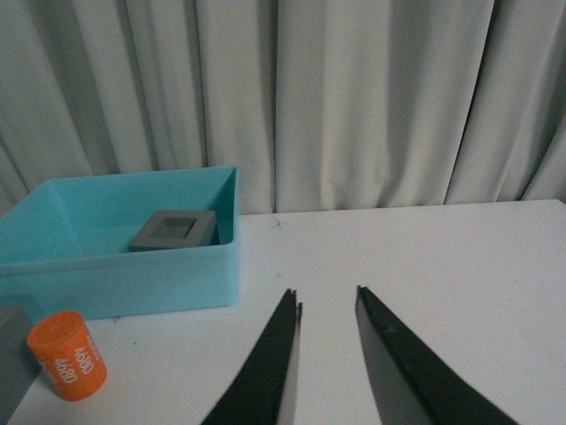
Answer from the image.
The cylinder at (67, 355) length?
9.1 cm.
Depth of the cylinder at (67, 355) from the viewer?
31.8 cm.
